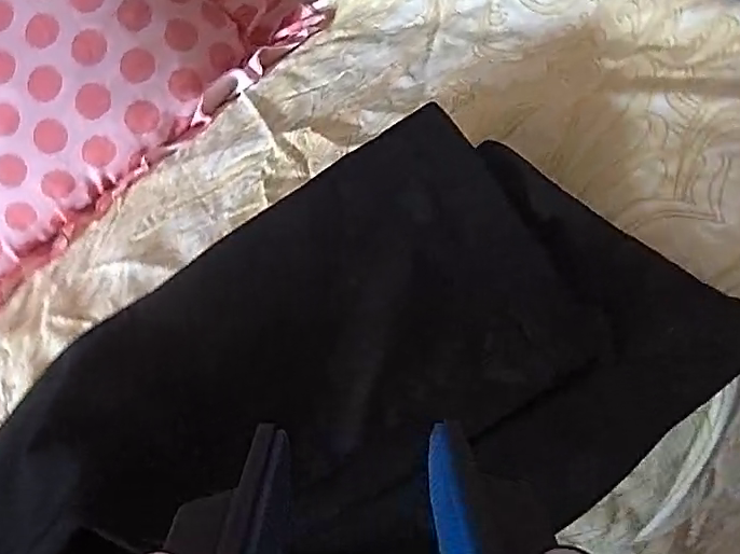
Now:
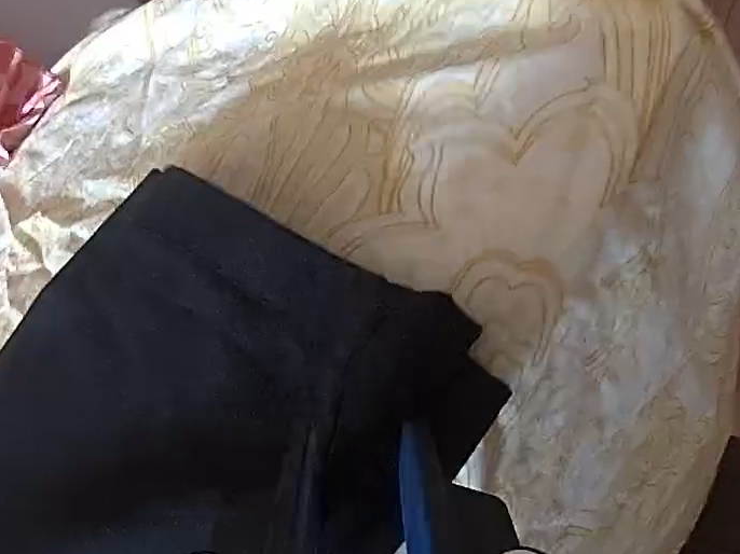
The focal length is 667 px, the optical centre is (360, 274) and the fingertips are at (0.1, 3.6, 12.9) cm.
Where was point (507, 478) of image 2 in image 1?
[735, 431]
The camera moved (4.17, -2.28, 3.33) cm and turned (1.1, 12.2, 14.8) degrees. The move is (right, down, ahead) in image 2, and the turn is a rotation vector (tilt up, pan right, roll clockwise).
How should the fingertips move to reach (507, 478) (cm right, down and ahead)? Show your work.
In image 1: (735, 431)
Lens distortion: noticeable, but triangulation still works here
Without the rotation = (735, 431) rotated by (-1.1, -12.2, -14.8) degrees = (594, 354)
Shift in y = 354 - 478 = -124 px
Pixels from centre = 354 - 274 = 80 px
Depth = (focal length * move down - pixels from centre * move ahead) / shift = (667 * (-2.28) - 80 * 3.33) / (-124) = (-1520.76 - 266.4) / (-124) = -1787.16 / (-124) = 14.4 cm
Right of the camera: about 3.4 cm
Down from the camera: about 4.6 cm
From the fingertips = (right, down, depth) - fingertips = (3.4, 4.6, 14.4) - (0.1, 3.6, 12.9) = (3.3, 1.0, 1.5) cm
Between the fingers? maybe
